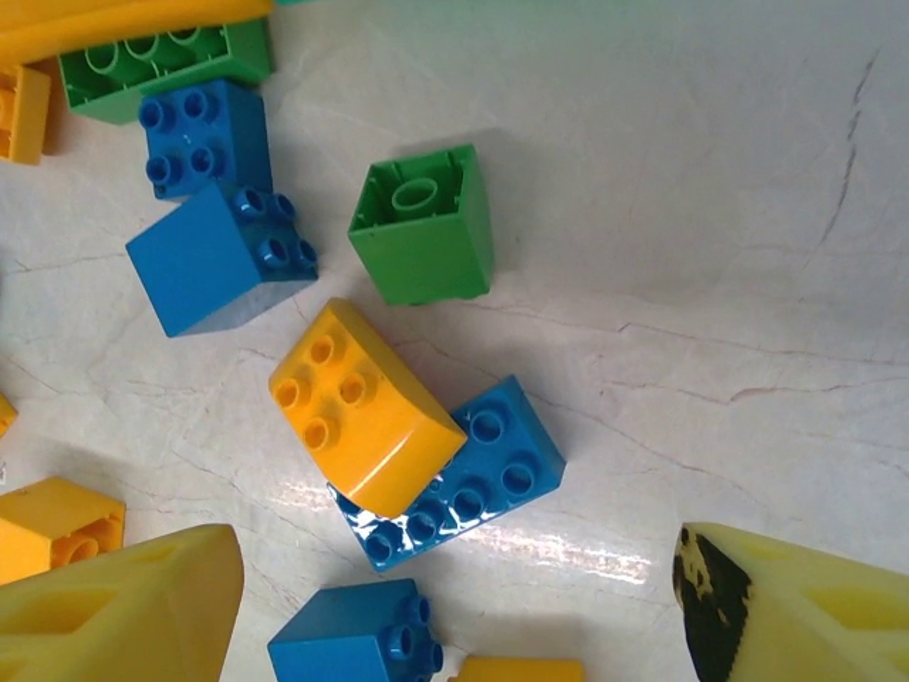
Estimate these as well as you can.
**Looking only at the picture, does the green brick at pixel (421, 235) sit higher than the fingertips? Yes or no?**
Yes.

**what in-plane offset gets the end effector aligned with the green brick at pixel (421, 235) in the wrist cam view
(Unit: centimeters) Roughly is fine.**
Left: 1 centimeter / up: 3 centimeters.

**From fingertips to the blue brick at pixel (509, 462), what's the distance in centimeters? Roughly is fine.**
6 centimeters.

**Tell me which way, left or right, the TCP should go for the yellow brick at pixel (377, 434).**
Left.

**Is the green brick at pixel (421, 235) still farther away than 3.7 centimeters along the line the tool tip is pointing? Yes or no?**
Yes.

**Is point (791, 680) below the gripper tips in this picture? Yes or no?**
Yes.

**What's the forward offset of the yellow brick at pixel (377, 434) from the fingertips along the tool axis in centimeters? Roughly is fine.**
5 centimeters.

